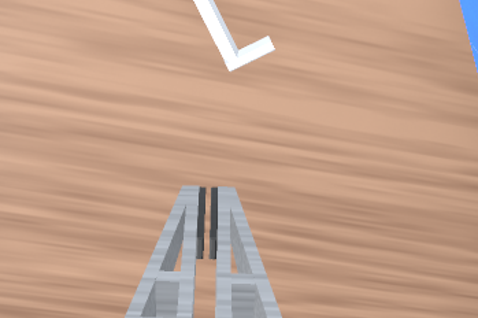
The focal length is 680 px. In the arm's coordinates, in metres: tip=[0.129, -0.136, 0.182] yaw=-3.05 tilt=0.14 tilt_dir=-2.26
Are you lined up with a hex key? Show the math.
Hex key: at (215, 18)
Where the gripper would land: (186, 48)
Gap right in the picture ≈ 0.008 m
Gap up in the picture ≈ 0.011 m
Picture right, in the arm's axes = (cos(yaw), sin(yaw)) = (cos(-3.05), sin(-3.05)) = (-0.996, -0.091)
Picture up, in the arm's axes = (-sin(yaw), cos(yaw)) = (0.091, -0.996)
Move = gap right · picture right + gap up · picture up = 0.008 · (-0.996, -0.091) + 0.011 · (0.091, -0.996) = (-0.007, -0.012) m
Goal = tip + move = (0.129, -0.136) + (-0.007, -0.012) = (0.122, -0.148) m
Length of the move = √((-0.007)² + (-0.012)²) = 0.014 m
Lined up (within 0.02 m)? 0.014 < 0.02, so yes
